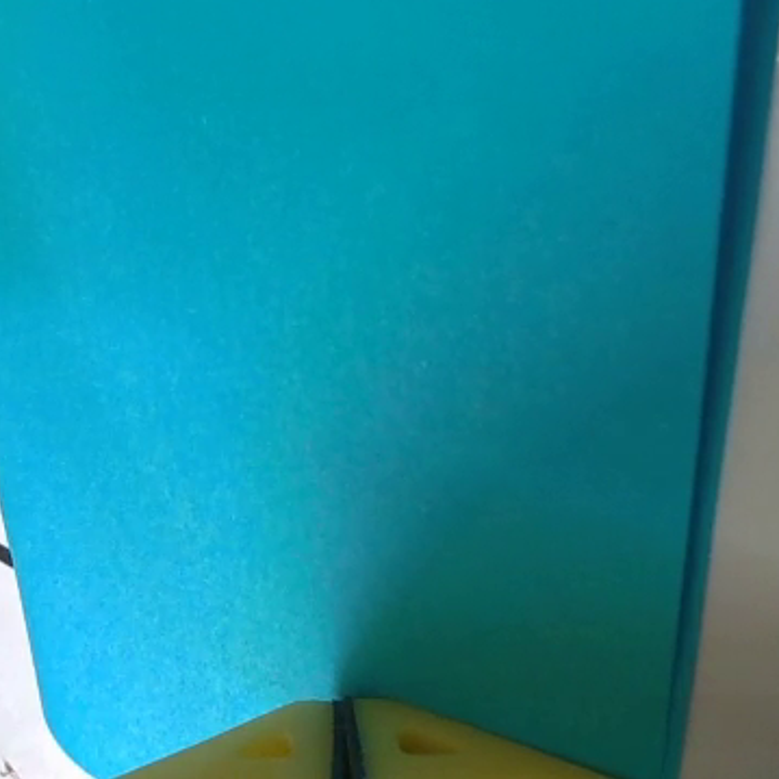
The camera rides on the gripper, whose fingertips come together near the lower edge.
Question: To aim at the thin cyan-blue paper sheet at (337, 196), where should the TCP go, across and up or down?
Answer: left 0.2 cm, up 5.8 cm

